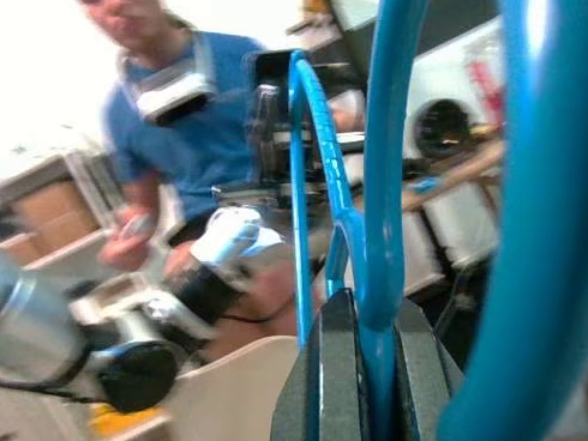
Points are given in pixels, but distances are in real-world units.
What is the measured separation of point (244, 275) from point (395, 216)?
32.8 centimetres

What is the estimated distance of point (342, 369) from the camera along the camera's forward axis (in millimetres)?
72

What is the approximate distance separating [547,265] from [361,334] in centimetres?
4.1

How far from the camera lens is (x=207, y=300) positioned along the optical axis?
1.288ft

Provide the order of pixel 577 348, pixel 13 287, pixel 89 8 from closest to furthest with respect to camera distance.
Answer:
1. pixel 577 348
2. pixel 13 287
3. pixel 89 8

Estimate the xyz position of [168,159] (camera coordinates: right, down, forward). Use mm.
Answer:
(-265, -128, 1056)

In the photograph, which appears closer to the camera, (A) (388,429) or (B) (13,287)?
(A) (388,429)

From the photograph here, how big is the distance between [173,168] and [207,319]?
712mm

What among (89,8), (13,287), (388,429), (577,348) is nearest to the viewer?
(577,348)

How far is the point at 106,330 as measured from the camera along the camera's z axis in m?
0.387

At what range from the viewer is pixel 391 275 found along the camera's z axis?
0.246 ft

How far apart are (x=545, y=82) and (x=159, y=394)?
397 mm

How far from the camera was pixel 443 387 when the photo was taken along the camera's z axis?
0.221 feet

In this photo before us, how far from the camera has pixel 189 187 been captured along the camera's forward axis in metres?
1.060

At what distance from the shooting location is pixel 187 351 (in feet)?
1.316

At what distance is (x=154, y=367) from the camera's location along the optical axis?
38.3 centimetres

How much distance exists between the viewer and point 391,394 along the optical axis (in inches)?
2.81

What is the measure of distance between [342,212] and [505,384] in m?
0.058

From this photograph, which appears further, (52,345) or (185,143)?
(185,143)

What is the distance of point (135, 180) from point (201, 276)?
0.791 meters

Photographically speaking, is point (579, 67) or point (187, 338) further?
point (187, 338)

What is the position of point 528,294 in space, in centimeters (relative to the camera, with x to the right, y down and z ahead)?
(2.2, 0.7, 4.3)

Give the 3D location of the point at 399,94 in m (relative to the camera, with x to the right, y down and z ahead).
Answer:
(0.015, -0.018, 0.069)
